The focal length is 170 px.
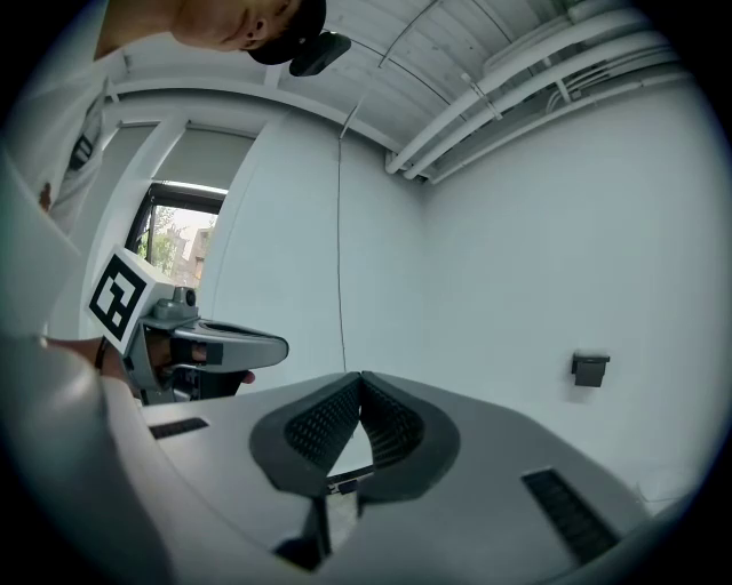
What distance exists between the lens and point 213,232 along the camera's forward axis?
2.346 feet

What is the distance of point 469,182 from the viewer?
1.150m

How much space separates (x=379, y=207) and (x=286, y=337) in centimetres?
115.8

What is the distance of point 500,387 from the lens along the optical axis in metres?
0.779

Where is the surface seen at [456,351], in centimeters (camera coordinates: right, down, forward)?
(65.4, 43.6, 110.6)

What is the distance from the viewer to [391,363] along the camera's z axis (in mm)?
1200

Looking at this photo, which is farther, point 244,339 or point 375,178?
point 375,178

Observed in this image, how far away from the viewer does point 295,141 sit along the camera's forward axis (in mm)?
993

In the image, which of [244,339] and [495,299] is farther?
[495,299]

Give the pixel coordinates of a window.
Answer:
(177,246)

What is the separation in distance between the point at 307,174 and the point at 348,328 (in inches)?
42.59

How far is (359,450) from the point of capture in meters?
0.957

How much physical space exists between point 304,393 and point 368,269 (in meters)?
1.138

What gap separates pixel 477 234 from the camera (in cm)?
108.3

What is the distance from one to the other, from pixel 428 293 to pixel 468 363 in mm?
663

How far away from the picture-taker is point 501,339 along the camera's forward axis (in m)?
0.845

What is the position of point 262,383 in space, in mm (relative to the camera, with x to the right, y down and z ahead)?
(-543, 494, 768)
